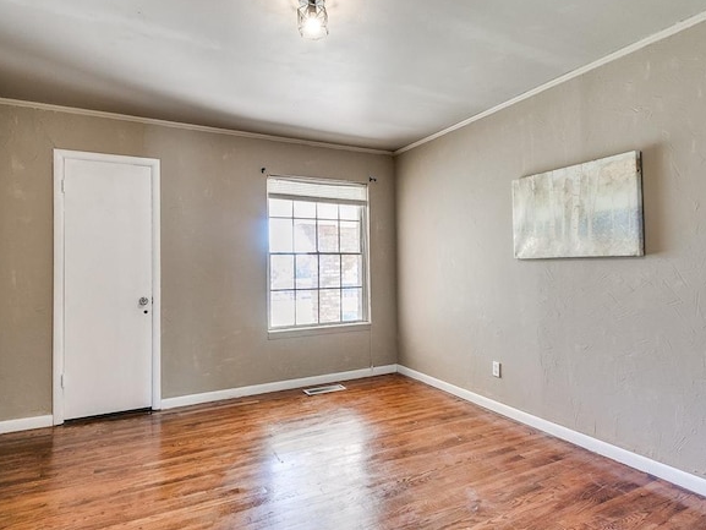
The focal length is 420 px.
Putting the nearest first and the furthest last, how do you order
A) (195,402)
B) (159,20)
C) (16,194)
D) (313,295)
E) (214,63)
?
(159,20) → (214,63) → (16,194) → (195,402) → (313,295)

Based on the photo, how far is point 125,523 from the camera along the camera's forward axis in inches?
80.8

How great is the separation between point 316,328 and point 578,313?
249cm

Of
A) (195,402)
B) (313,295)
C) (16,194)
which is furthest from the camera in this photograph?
(313,295)

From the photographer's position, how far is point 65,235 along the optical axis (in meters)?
3.35

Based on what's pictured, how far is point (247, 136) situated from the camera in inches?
162

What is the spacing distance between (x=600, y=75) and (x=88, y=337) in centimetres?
433

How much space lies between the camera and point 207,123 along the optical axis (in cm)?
381

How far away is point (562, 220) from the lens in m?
3.00

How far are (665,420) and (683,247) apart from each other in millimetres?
1009

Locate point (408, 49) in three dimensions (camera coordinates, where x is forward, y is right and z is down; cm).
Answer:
(255, 33, -132)

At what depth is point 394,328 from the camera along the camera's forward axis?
4.95 meters

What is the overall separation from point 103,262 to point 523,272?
11.4 feet

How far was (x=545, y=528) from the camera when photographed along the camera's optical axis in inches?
81.4

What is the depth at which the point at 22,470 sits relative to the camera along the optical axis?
101 inches

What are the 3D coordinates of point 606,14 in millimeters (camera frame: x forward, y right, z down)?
(2247, 1344, -1335)

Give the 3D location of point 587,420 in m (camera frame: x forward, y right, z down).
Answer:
(2.93, 1.60, 1.06)

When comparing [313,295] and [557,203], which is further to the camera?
[313,295]

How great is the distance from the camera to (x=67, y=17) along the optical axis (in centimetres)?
212

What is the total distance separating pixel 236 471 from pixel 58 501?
3.12 feet

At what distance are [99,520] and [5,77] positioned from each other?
2900mm

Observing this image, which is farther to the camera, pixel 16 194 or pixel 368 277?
pixel 368 277

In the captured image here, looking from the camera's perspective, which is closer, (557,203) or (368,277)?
(557,203)
